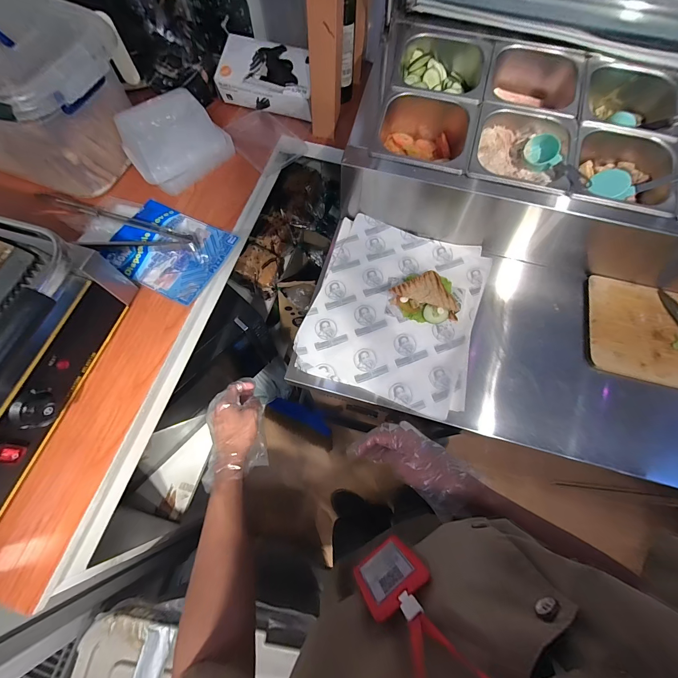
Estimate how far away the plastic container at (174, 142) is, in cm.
59.6
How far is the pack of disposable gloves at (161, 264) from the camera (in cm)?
56.7
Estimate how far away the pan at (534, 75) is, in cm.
62.6
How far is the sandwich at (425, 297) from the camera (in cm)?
59.8
